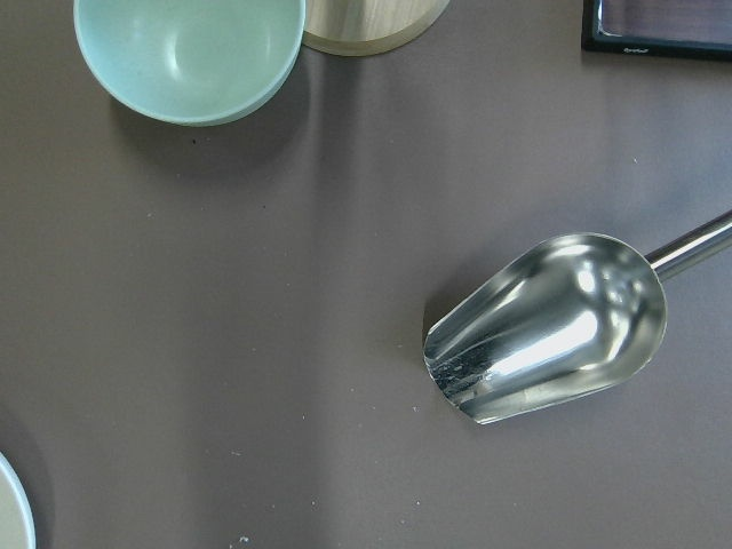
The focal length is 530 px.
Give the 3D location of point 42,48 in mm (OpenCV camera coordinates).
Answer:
(-223, -154, 362)

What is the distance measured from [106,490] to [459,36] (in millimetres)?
388

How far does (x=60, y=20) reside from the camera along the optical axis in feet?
1.190

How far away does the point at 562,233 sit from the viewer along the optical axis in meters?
0.358

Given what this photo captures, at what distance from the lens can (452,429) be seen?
35.3 cm

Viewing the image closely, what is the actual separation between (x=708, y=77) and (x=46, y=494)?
0.530m

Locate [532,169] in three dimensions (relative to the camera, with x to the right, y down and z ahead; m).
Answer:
(0.112, -0.070, 0.359)

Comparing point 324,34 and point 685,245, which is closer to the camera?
point 685,245

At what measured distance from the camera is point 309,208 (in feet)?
1.176

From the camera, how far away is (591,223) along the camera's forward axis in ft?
1.176

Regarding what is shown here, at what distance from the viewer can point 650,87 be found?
36.1 cm

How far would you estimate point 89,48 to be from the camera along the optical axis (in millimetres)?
310

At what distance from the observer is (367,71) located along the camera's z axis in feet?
1.185

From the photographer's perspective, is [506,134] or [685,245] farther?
[506,134]

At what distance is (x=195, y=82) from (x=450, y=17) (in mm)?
179

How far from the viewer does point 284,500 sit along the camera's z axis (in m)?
0.351

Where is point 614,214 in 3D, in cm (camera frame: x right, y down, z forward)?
(16.8, -4.0, 35.8)

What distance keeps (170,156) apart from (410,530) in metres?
0.298

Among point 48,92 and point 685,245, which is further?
point 48,92

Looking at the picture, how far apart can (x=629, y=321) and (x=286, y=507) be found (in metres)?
0.248

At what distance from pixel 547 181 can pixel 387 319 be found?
0.144 metres
